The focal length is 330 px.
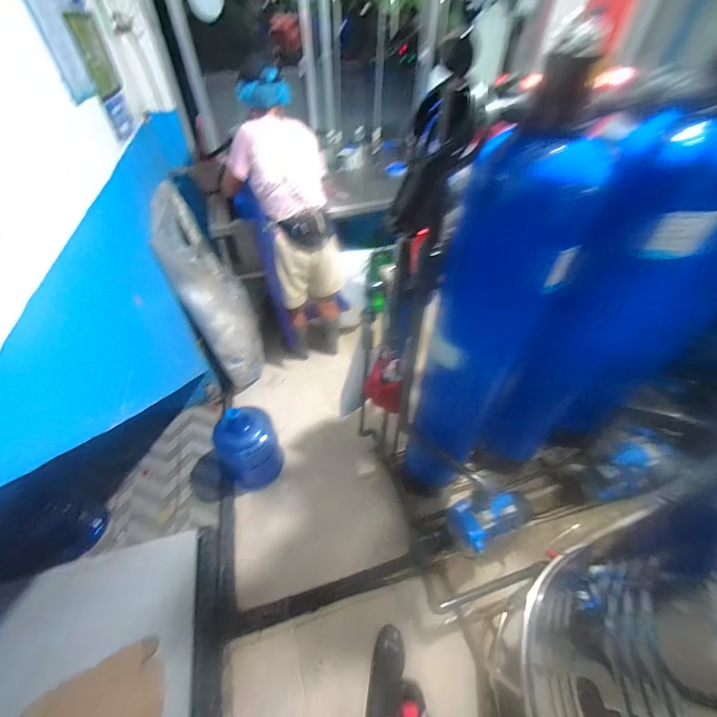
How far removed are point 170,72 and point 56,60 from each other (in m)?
0.908

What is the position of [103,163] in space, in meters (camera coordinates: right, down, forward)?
(-0.802, -0.614, 1.048)

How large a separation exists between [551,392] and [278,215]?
140.1 cm

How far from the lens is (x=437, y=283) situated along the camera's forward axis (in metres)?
0.872

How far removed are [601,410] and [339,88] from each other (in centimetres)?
205.2

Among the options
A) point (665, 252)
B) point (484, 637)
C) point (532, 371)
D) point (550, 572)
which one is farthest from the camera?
point (532, 371)

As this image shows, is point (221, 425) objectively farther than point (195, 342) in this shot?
No

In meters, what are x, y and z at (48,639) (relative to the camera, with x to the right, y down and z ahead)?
(-1.019, 0.924, 1.094)

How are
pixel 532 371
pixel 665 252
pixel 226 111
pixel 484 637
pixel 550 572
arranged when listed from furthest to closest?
pixel 226 111
pixel 532 371
pixel 484 637
pixel 550 572
pixel 665 252

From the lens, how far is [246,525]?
1485 millimetres

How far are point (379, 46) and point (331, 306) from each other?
1316 millimetres

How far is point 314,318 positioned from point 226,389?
64.0 centimetres

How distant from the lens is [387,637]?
4.019 feet

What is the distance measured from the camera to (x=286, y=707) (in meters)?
1.103

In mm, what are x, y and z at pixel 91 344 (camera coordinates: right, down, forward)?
(-686, -35, 855)

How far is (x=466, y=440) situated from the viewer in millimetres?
1170

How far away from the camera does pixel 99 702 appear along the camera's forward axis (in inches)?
38.91

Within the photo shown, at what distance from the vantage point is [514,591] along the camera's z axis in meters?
1.179

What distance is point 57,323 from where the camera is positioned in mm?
733

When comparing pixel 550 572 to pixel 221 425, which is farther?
pixel 221 425

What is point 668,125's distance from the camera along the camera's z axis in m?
0.661

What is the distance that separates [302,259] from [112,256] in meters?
0.730

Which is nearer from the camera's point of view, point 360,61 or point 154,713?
point 154,713
